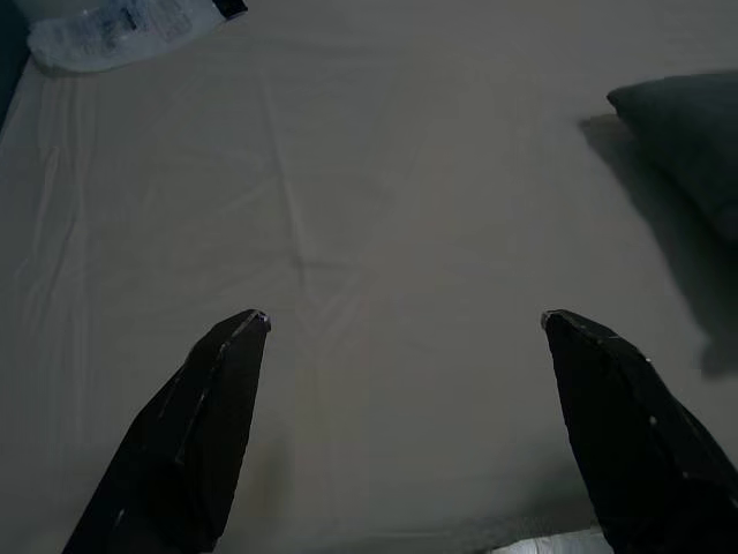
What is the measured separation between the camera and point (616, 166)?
0.459 m

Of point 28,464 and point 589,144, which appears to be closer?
point 28,464

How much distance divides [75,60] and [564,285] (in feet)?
2.333

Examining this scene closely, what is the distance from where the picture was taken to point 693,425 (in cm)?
7.0

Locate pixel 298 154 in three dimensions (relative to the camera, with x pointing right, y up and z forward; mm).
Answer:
(-81, 137, 523)

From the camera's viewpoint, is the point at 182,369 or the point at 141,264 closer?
the point at 182,369

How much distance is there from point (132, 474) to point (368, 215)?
0.406 metres

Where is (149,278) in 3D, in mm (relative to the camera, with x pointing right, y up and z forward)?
(-215, -1, 457)

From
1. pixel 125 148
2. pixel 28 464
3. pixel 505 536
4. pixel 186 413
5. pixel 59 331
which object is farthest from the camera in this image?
pixel 125 148

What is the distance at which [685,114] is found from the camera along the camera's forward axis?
369 mm

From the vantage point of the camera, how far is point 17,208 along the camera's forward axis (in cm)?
53.7

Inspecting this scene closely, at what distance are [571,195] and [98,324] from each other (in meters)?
0.458

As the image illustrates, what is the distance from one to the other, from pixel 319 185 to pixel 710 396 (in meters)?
0.379

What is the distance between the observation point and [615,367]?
80mm

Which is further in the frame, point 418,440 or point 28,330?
point 28,330

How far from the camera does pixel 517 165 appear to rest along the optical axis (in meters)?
0.473

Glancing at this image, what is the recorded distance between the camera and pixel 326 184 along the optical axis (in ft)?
1.608

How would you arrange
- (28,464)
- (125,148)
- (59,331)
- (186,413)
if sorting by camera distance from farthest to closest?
(125,148) → (59,331) → (28,464) → (186,413)

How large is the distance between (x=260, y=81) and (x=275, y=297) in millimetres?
337

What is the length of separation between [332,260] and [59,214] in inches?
12.95

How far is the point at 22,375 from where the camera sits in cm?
41.5

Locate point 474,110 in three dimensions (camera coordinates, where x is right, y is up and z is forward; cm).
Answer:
(11.6, 18.9, 52.9)

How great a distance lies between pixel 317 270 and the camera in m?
0.432
